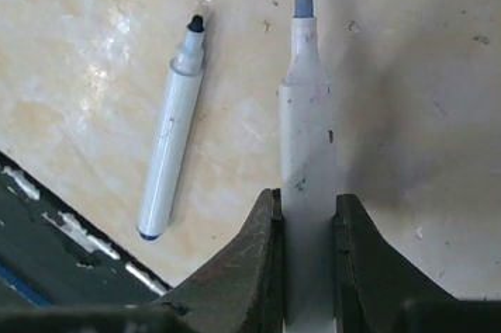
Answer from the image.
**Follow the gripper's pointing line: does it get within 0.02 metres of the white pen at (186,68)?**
no

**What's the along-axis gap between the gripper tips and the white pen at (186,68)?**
around 0.023 metres

